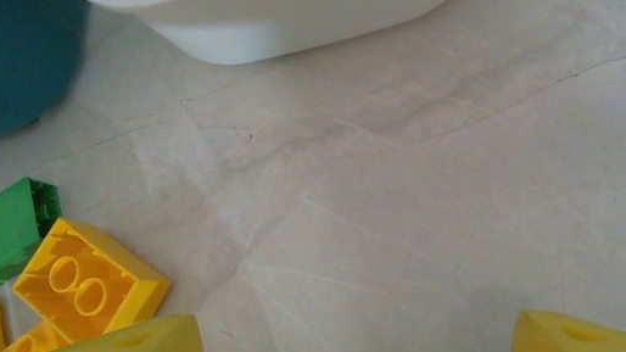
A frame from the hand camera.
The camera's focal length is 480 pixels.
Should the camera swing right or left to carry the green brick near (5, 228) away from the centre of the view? right
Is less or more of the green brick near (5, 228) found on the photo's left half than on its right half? more
